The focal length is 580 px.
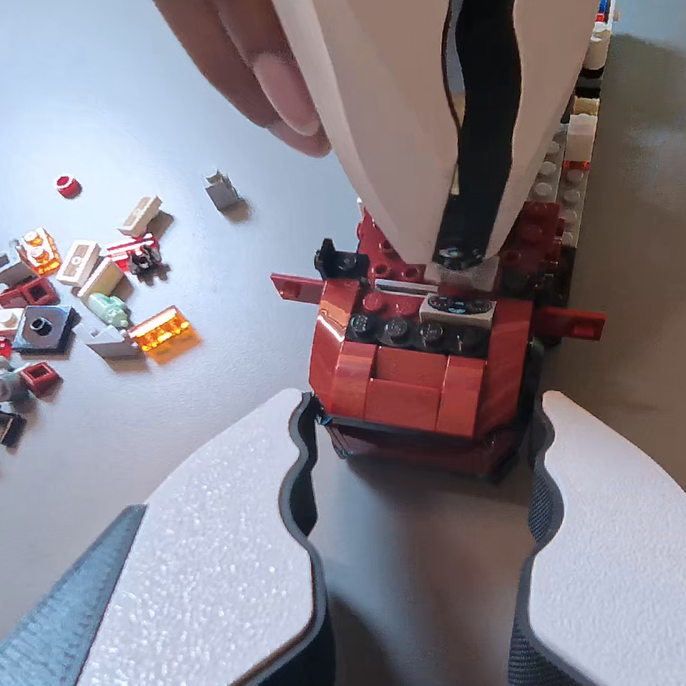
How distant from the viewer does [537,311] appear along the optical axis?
0.436 feet

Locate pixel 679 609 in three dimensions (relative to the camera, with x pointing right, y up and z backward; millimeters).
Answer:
(44, -35, -64)

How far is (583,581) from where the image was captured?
7.1cm

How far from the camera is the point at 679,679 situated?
2.19 inches

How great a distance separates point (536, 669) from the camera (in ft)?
0.205

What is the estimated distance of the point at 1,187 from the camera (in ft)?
0.814

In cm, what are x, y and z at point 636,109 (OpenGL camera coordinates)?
(10.2, 7.7, -19.9)

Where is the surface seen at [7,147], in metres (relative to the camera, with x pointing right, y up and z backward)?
(-0.124, 0.070, -0.260)

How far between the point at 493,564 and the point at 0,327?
0.567 feet

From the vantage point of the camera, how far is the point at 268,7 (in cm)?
12.0

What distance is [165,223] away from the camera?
221 millimetres

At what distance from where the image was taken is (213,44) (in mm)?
132

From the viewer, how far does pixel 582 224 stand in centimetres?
18.0
